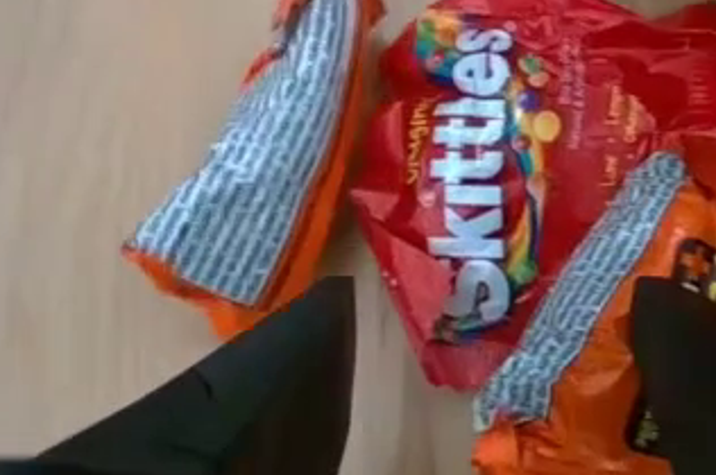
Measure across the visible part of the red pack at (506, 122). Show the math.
Real size ≈ 5.0 cm
Edges: (412, 25), (597, 215)
Apparent size = sqrt((597 - 412)^2 + (215 - 25)^2) = 265 px
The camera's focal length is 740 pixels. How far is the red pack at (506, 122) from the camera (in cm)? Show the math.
Depth = focal length * real size / apparent size = 740 * 5.0 / 265 = 14.0 cm
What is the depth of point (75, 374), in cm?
14.8
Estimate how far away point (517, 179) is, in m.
0.127
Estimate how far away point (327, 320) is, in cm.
8.7
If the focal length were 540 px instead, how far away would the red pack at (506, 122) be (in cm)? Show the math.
Depth = focal length * real size / apparent size = 540 * 5.0 / 265 = 10.2 cm
